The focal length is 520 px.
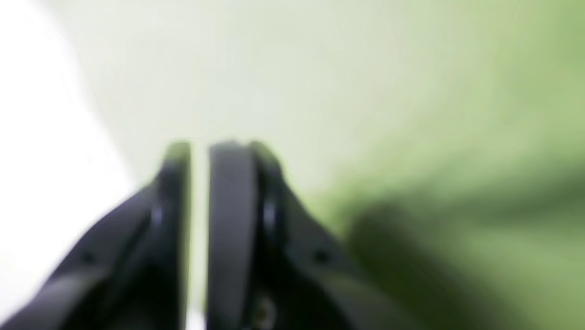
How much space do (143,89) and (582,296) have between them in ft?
0.566

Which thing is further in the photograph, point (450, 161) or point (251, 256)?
point (450, 161)

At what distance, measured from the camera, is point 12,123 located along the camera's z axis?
0.274m

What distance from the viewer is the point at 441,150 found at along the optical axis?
165 mm

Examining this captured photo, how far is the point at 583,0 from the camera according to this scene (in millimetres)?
146

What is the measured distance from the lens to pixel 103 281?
76 mm

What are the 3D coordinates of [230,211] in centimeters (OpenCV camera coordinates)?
(-1.2, 0.9, 9.7)

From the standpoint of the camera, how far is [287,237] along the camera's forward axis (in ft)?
0.305

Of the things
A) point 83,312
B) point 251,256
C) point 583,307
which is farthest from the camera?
point 583,307

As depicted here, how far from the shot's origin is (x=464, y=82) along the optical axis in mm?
161

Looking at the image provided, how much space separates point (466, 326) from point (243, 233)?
0.319 ft

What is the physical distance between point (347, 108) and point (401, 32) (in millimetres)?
28

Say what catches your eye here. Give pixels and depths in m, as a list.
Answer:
- T-shirt (547, 58): 0.151 m

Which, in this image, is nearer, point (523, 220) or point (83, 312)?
point (83, 312)

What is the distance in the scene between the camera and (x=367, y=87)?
6.87 inches

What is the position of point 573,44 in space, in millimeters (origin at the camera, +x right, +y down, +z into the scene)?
(70, -29, 148)

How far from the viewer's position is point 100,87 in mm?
235

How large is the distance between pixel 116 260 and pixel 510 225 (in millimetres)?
117
